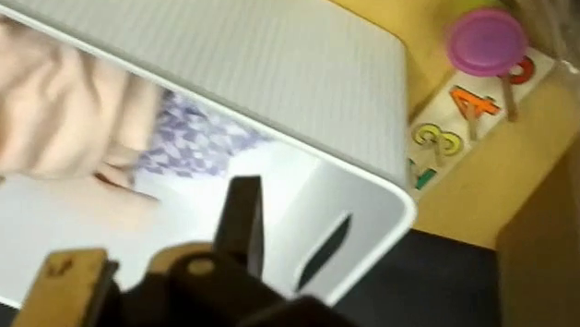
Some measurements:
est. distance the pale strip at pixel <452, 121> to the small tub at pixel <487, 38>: 12 cm
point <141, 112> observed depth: 43 cm
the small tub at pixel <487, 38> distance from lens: 42 cm
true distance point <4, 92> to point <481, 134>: 34 cm
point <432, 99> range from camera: 52 cm
